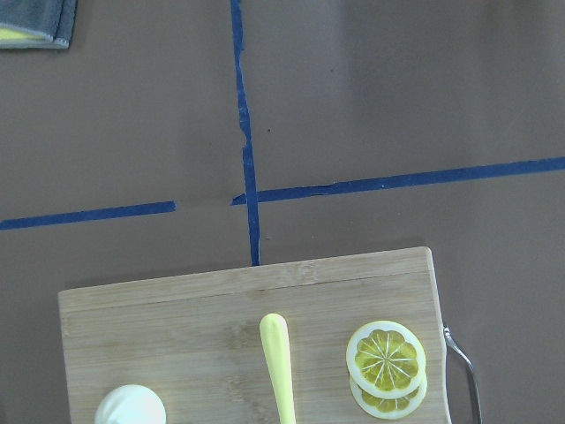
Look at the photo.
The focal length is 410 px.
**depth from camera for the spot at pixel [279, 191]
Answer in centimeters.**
approximately 35.7 cm

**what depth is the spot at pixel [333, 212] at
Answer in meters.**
approximately 0.348 m

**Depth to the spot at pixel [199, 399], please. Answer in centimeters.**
approximately 34.7 cm

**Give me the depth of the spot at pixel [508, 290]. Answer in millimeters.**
approximately 321 mm

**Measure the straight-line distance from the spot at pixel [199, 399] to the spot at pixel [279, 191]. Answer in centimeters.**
approximately 19.0 cm

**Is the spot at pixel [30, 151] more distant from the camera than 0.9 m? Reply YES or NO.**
NO

